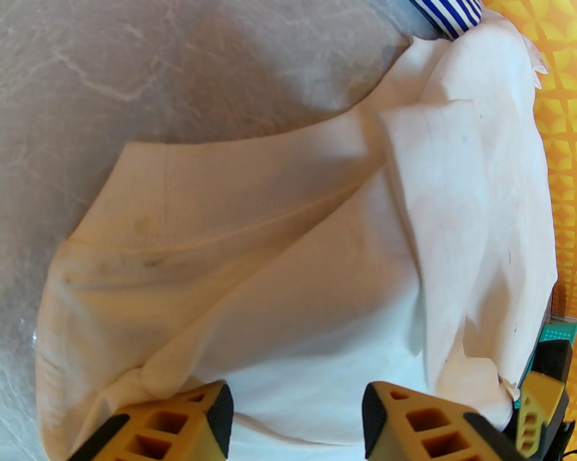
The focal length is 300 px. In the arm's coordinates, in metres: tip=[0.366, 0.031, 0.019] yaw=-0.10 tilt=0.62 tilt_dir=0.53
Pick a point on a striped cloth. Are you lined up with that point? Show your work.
Striped cloth: pixel (453, 18)
Where the gripper would land if lowered vertically: (268, 373)
Gap right in the image ≈ 0.109 m
Gap up in the image ≈ 0.172 m
Image right, in the arm's axes = (cos(yaw), sin(yaw)) = (cos(-0.10), sin(-0.10)) = (0.995, -0.100)
Image up, in the arm's axes = (-sin(yaw), cos(yaw)) = (0.100, 0.995)
Move = gap right × image right + gap up × image up = 0.109 × (0.995, -0.100) + 0.172 × (0.100, 0.995) = (0.126, 0.160) m
Goal = tip + move = (0.366, 0.031) + (0.126, 0.160) = (0.492, 0.191) m
Distance to move = √(0.126² + 0.160²) = 0.204 m
Lined up (within 0.02 m)? 0.204 ≥ 0.02, so no
